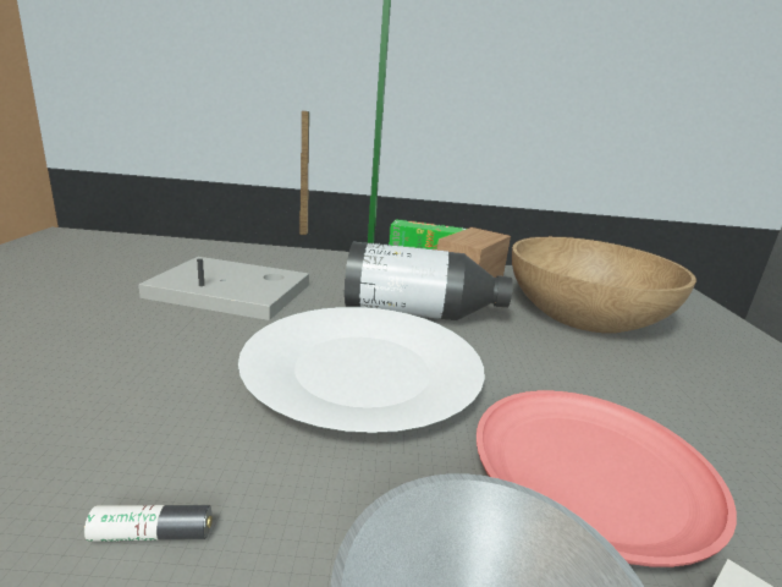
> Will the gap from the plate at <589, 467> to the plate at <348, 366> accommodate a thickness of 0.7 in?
no
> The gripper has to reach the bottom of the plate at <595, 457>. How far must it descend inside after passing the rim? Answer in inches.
about 0.4 in
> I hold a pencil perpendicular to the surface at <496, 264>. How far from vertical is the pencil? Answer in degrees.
about 90°
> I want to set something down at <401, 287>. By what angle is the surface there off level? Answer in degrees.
about 82°
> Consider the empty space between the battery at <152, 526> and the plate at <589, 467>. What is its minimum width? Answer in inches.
about 5.5 in
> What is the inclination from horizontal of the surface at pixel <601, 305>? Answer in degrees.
about 72°
